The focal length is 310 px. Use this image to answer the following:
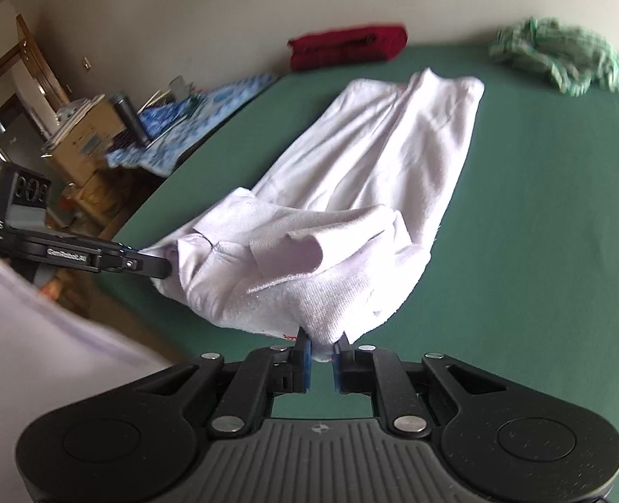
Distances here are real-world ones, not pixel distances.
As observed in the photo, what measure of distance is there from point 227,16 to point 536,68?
0.881 m

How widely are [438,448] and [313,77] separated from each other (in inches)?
28.04

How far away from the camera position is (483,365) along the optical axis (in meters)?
0.163

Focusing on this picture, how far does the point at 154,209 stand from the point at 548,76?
2.280 feet

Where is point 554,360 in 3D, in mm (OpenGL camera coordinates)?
(157, -69, -143)

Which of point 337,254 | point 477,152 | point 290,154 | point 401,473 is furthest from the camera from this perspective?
point 290,154

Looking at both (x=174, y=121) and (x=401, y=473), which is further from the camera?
(x=174, y=121)

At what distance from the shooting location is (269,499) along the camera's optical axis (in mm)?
35

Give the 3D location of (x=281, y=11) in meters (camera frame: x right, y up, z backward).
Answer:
(-0.085, 0.686, -0.683)

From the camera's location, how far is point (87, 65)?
1.193 meters

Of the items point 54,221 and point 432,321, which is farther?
point 54,221

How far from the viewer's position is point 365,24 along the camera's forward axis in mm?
629

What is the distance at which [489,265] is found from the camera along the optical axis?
0.675 ft

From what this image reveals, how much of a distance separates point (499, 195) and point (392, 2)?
0.630 meters

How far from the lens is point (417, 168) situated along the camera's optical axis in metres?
0.291

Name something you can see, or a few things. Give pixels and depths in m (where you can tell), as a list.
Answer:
- crumpled green striped garment [565, 61]
- blue patterned cloth [194, 116]: 0.812 m
- folded dark red cloth [348, 45]: 0.569 m
- cardboard box [81, 145]: 1.031 m

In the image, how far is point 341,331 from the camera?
124mm

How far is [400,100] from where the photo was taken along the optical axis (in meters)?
0.384
